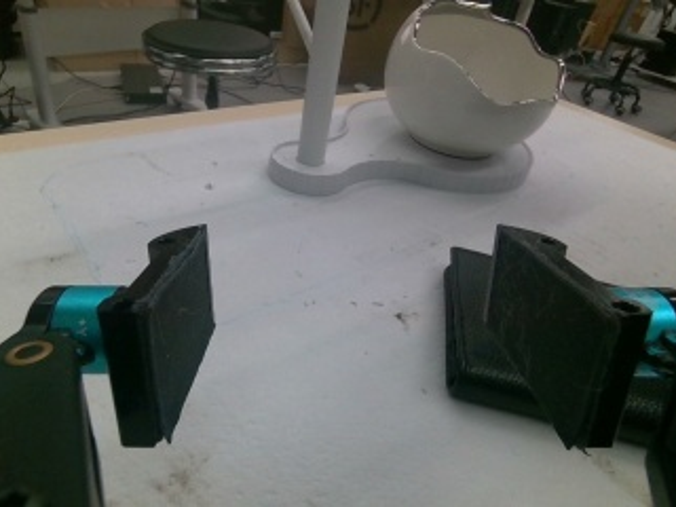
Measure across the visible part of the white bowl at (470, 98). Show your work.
Real size ~ 12.5 cm
Opposite edges: (396, 39), (539, 126)
Apparent size = sqrt((539 - 396)**2 + (126 - 39)**2) = 167 px
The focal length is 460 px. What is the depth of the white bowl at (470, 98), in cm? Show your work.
Distance = focal length * real size / apparent size = 460 * 12.5 / 167 = 34.4 cm
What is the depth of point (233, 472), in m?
0.159
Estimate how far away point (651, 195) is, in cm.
40.3
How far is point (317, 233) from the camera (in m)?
0.282
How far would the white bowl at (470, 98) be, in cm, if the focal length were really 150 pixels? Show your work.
Distance = focal length * real size / apparent size = 150 * 12.5 / 167 = 11.2 cm
